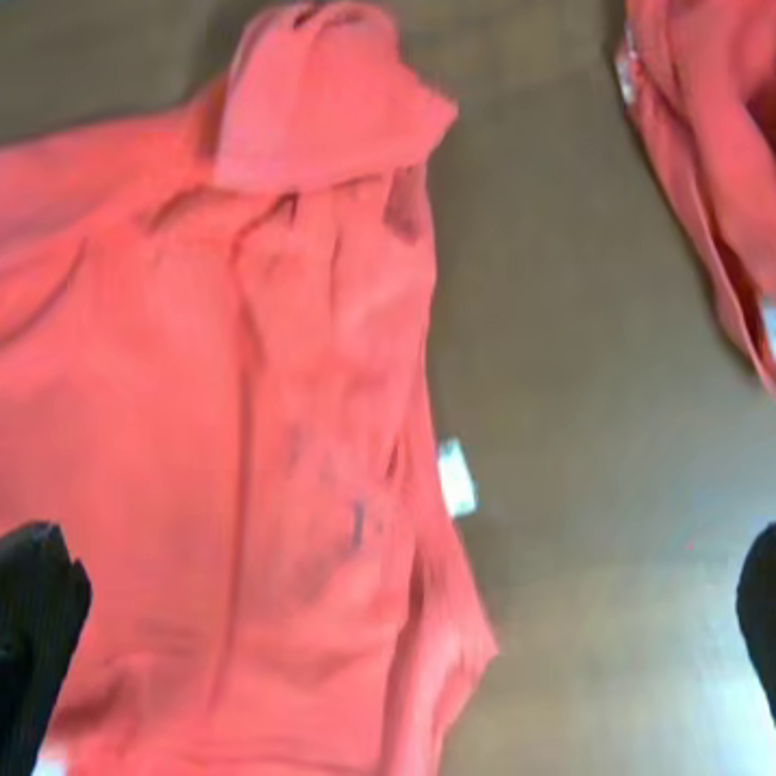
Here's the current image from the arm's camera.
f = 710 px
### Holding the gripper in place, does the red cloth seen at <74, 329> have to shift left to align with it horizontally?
no

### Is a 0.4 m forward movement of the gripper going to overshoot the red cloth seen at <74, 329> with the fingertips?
yes

